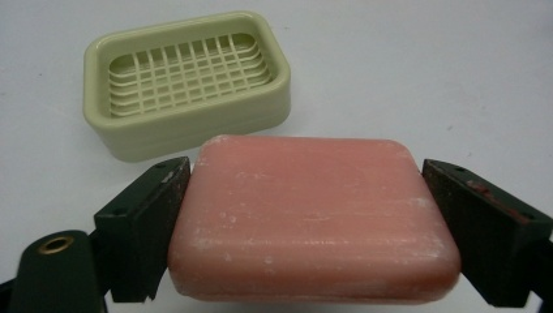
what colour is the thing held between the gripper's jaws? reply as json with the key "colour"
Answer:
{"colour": "pink"}
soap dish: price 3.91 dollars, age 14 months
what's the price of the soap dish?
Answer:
the soap dish's price is 3.91 dollars.
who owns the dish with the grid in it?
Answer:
i can't tell who owns it from the photo.
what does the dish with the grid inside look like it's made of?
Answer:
it looks like it's made of plastic.
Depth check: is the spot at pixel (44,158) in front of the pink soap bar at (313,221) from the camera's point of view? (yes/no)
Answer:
no
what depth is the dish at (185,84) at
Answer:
The dish at (185,84) sits about 18.7 centimeters away.
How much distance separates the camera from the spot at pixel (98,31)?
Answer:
About 23.8 centimeters from the camera.
